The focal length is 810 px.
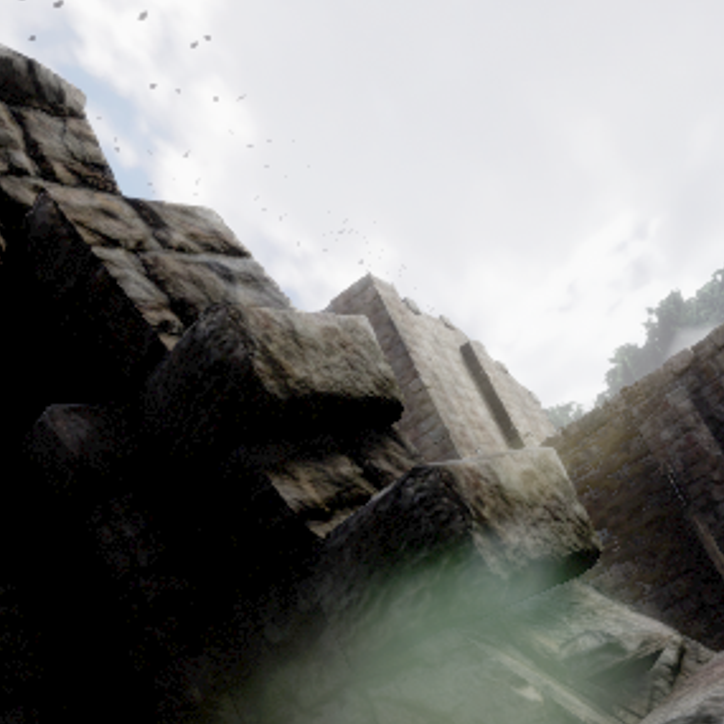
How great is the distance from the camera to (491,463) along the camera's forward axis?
2599 mm

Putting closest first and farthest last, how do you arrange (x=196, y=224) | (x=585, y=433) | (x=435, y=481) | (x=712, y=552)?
(x=435, y=481) < (x=196, y=224) < (x=712, y=552) < (x=585, y=433)

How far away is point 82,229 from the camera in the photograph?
3.62 meters

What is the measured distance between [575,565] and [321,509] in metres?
0.90

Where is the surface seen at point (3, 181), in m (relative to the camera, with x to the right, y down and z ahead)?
(-1.57, -0.76, 4.30)

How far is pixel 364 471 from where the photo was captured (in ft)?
10.2

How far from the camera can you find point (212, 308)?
120 inches

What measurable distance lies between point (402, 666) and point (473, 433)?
19.7 metres

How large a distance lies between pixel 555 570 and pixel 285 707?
109cm

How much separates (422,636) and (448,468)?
0.52 metres

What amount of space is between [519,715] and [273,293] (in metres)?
2.30

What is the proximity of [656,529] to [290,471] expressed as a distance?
51.8 ft

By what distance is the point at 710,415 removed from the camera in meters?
16.7

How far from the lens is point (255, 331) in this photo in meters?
3.05

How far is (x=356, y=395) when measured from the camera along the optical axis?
321 cm

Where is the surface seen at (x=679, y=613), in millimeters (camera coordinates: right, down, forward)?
(6887, 5435, 16308)

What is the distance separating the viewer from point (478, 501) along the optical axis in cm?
242

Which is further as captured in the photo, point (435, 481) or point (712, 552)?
point (712, 552)

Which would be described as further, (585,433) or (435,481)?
(585,433)

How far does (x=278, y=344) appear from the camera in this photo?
10.1 feet

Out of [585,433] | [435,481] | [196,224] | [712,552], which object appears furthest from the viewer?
[585,433]

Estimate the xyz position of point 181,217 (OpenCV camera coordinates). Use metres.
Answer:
(-0.77, -0.61, 4.06)
